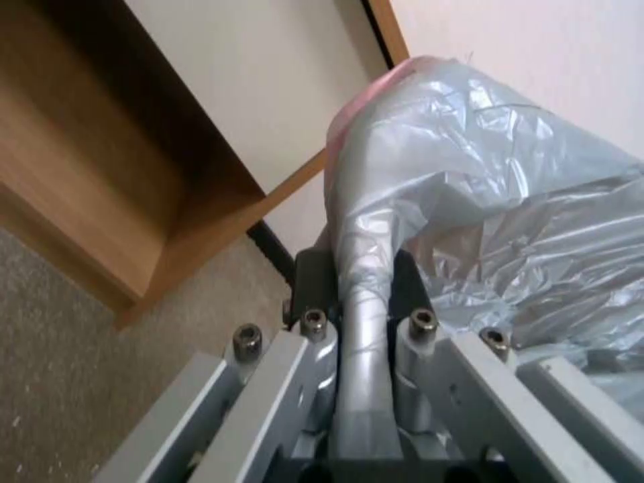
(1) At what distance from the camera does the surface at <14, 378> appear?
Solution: Estimated at 0.335 m.
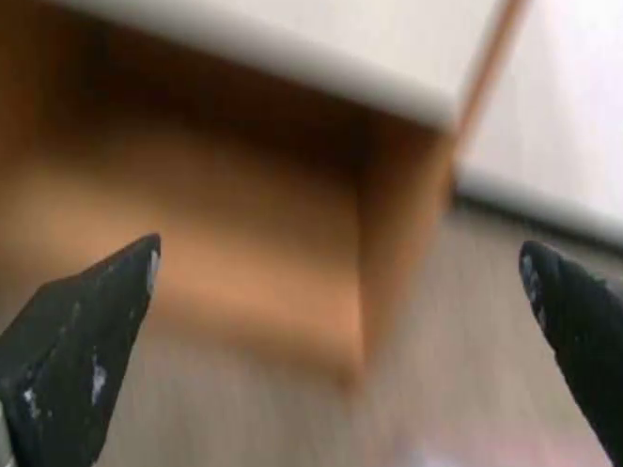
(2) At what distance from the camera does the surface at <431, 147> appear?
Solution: Estimated at 0.333 m.
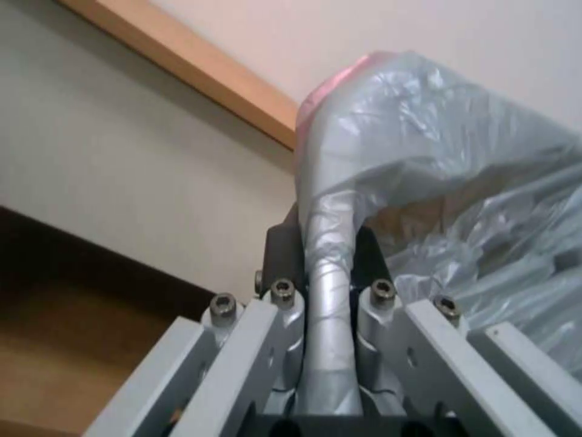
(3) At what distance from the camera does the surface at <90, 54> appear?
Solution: Estimated at 0.224 m.
